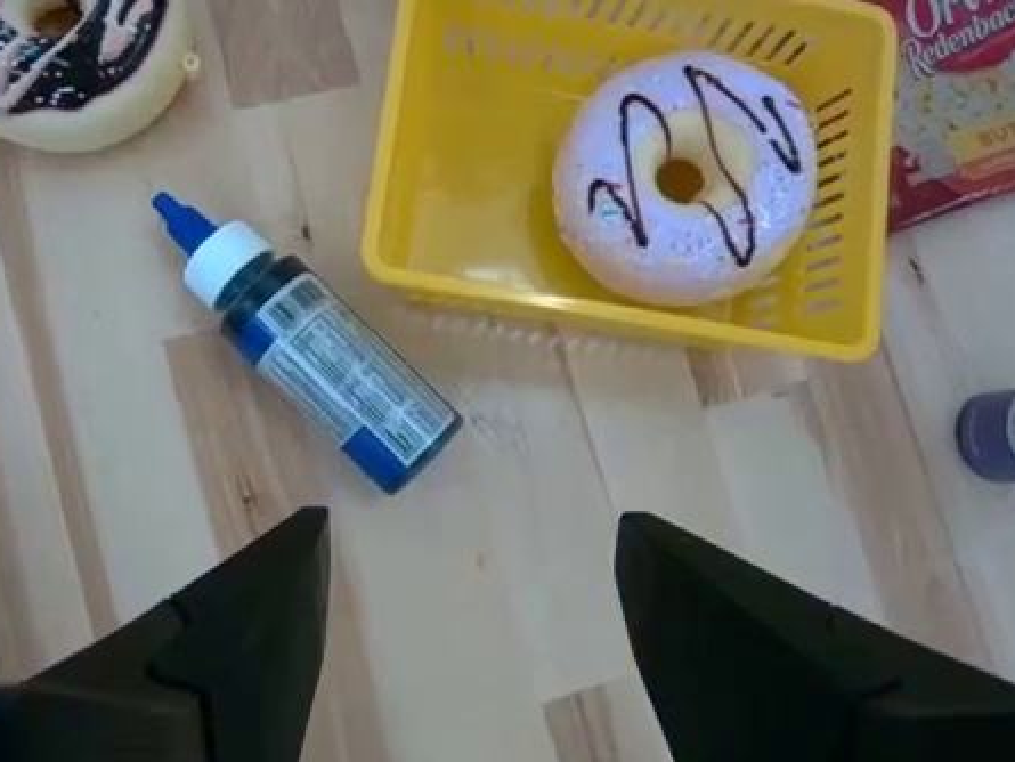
Question: Does the blue bottle measure wider than 8 cm? (yes/no)
Answer: no

Question: The white doughnut is the destination. Which way should the blue bottle be pushed: left or right?
Answer: right

Question: Vertically in the image, from the white doughnut to the blue bottle: up or down?
Answer: down

